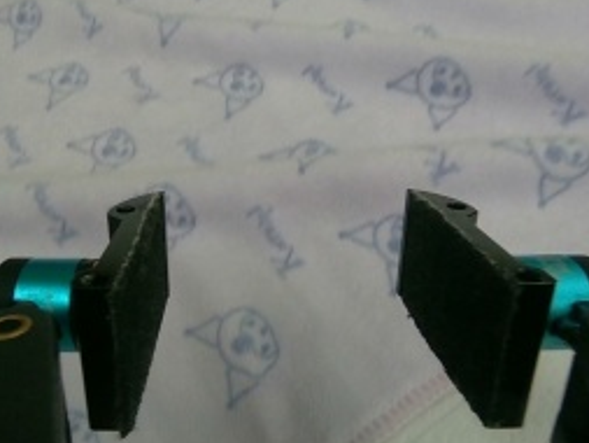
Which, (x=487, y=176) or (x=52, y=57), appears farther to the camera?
(x=52, y=57)

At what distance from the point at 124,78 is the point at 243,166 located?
7.8 cm

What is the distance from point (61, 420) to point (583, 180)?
0.604 ft

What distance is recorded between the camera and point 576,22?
226 mm

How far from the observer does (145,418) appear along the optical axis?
0.145 metres

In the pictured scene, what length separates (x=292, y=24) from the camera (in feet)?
0.766

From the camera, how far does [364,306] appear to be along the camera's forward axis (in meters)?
0.162

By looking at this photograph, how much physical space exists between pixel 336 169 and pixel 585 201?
0.271 feet

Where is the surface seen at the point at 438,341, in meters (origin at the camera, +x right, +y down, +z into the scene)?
(0.025, 0.021, 0.094)

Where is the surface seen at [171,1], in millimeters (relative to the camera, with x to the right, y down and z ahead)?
(-63, -112, 249)

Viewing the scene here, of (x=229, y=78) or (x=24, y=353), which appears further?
(x=229, y=78)

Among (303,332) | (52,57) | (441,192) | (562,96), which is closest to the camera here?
(303,332)

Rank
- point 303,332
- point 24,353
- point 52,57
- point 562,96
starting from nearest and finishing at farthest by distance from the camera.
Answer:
point 24,353, point 303,332, point 562,96, point 52,57

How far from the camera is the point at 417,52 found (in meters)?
0.220

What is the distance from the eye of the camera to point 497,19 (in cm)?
22.9

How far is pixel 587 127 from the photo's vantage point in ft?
0.646

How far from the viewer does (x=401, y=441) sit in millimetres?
142

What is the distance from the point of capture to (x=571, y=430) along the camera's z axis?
75 mm

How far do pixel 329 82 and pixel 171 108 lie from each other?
67 millimetres

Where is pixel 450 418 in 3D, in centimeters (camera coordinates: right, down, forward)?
(4.2, 5.4, 14.5)

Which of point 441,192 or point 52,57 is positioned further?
point 52,57

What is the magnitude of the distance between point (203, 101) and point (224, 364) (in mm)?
112

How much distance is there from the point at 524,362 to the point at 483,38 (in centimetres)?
18.3
